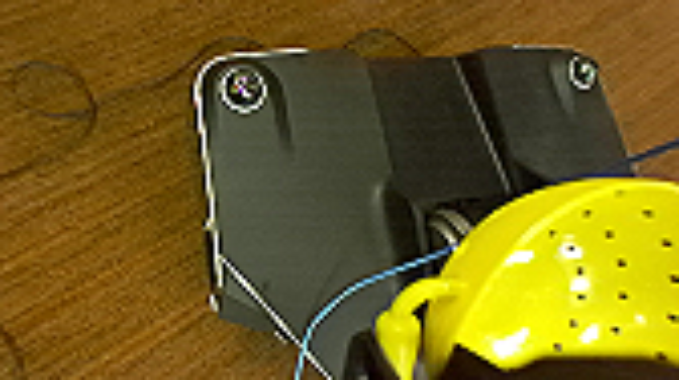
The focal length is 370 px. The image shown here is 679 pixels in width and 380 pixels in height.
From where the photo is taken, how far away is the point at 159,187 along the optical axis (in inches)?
26.52

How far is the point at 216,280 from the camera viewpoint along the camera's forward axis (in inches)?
15.48

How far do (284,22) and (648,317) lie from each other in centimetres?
79.3

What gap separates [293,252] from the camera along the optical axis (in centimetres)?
40.8

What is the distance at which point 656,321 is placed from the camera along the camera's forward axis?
0.430ft

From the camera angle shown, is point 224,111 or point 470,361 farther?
point 224,111

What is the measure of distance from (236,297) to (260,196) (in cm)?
11.3

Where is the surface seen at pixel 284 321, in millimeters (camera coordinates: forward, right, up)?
(389, -58, -139)

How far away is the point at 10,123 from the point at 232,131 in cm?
48.3

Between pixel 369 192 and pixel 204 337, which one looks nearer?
pixel 369 192

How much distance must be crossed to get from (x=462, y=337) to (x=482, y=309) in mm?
14

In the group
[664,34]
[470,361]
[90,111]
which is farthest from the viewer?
[664,34]

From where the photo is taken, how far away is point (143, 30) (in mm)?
699

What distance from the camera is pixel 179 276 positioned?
2.184ft

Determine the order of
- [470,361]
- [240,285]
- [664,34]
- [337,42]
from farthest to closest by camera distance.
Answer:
[664,34] > [337,42] > [240,285] > [470,361]

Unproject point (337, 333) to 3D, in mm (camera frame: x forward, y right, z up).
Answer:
(400, -2, -156)

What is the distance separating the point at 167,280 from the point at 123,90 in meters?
0.359

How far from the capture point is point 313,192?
432mm

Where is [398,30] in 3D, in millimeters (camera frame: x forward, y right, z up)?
(848, 136, 370)

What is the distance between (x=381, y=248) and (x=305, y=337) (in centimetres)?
12.9

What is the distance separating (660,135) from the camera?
1040 mm

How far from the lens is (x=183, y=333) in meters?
0.659

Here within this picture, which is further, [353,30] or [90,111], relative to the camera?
[353,30]
